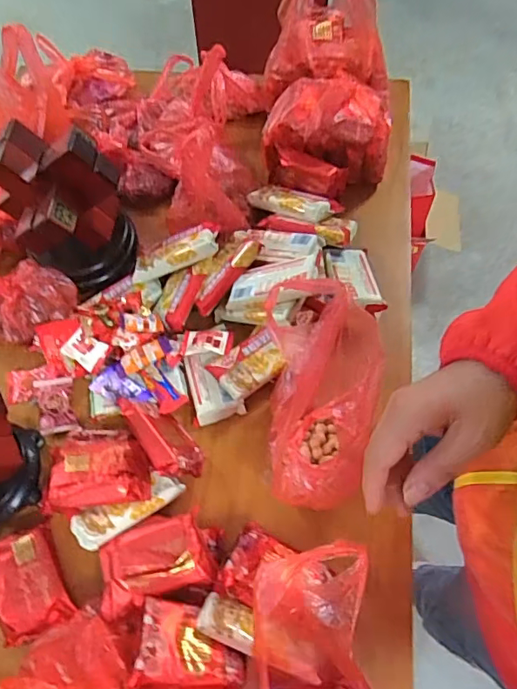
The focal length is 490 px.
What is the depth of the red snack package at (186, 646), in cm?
51.5
